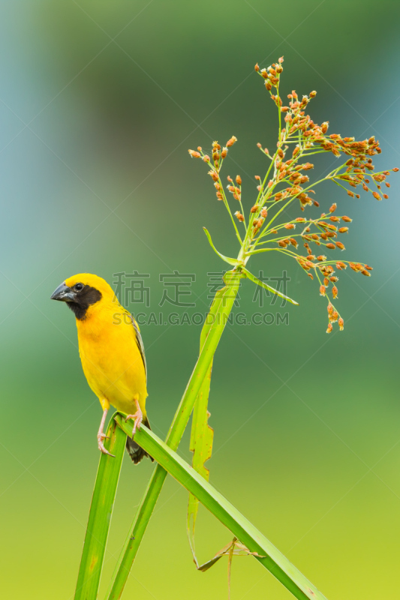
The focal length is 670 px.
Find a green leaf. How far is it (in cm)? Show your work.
Position in the image: (200, 453)
Endpoints: (196, 567), (212, 363)
Span in the image = sqrt((212 - 196)^2 + (567 - 363)^2) = 205 px
Actual span ≈ 13.3 cm
Distance from the camera = focal length * actual span / span in the image = 670 * 13.3 / 205 = 43.5 cm
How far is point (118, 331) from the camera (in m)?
0.55
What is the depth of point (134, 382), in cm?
56.4
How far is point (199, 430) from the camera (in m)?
0.43
